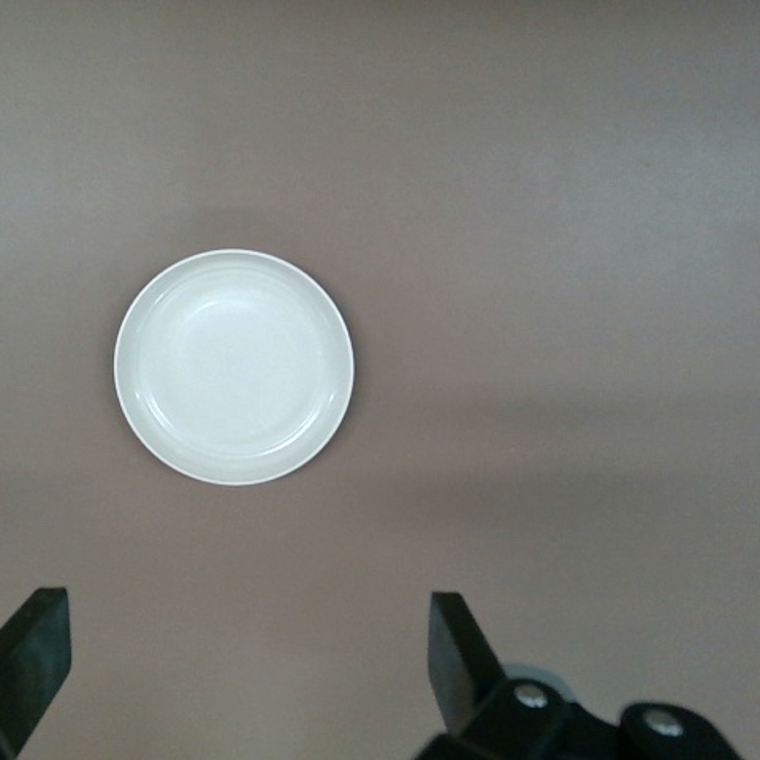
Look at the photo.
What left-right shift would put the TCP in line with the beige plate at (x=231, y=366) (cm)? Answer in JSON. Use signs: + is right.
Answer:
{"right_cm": -4.0}
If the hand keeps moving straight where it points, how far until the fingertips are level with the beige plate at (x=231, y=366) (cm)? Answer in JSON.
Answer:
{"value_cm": 37.0}
